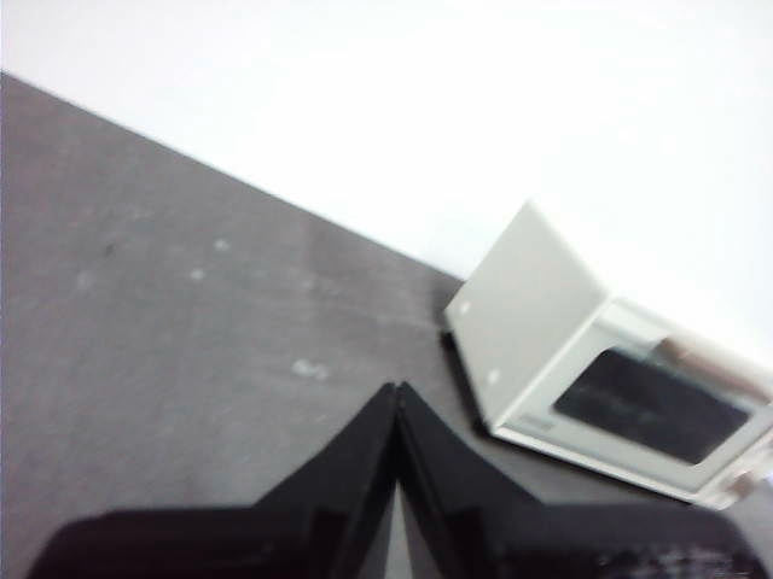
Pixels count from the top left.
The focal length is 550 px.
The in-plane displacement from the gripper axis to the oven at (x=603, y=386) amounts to 8 inches right and 8 inches down.
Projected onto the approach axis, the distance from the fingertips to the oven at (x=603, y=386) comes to 14 inches.
